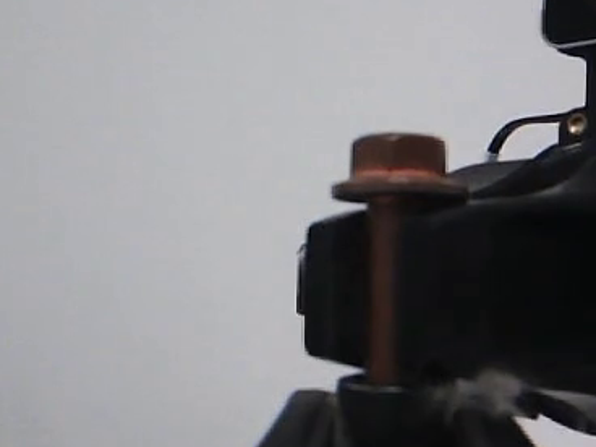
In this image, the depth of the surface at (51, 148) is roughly 0.978 metres.
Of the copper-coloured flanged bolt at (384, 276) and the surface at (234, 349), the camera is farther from the surface at (234, 349).
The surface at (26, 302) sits 1.041 metres from the camera.
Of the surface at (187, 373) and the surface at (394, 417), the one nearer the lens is the surface at (394, 417).
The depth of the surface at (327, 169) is 0.773 metres.
